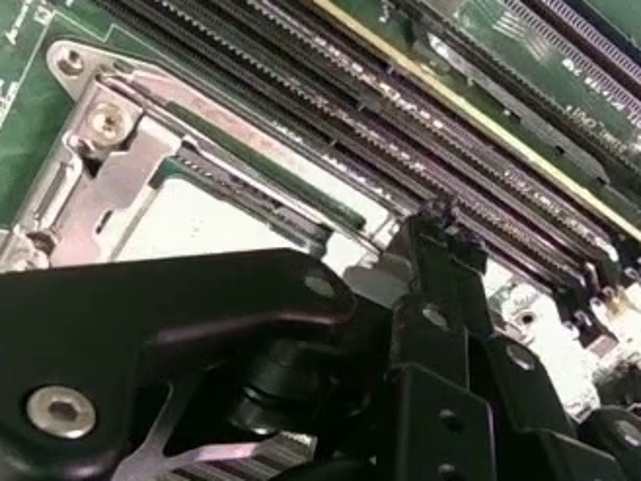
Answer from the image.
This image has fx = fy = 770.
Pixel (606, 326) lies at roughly 0.179 m from the camera.
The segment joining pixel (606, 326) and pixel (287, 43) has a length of 0.098 m.
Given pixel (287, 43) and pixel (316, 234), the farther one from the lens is pixel (316, 234).
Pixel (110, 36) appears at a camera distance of 0.165 m.
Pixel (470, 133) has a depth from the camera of 0.165 m.
